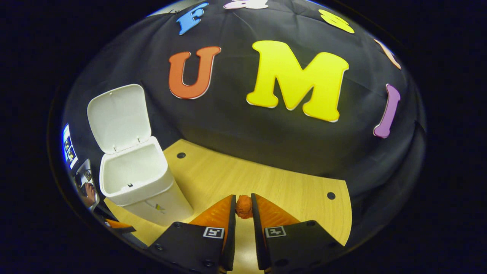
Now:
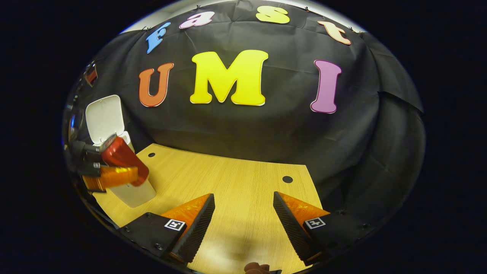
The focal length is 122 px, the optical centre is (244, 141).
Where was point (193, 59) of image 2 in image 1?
[254, 46]
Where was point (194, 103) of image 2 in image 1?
[251, 104]
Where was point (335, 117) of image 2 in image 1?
[383, 140]
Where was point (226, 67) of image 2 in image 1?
[302, 67]
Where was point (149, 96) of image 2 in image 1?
[183, 86]
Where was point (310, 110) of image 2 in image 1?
[372, 133]
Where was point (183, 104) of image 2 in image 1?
[234, 102]
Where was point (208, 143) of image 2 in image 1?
[258, 151]
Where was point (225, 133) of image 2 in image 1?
[284, 144]
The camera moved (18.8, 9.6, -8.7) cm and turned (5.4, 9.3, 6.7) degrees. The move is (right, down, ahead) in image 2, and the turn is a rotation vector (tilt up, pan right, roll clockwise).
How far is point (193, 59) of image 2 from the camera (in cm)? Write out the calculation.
Match in image 1: (254, 46)
Lens distortion: too large to triangulate
Depth: about 43.5 cm
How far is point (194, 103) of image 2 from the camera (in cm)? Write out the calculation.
Match in image 1: (251, 104)
Lens distortion: too large to triangulate
Depth: about 54.6 cm
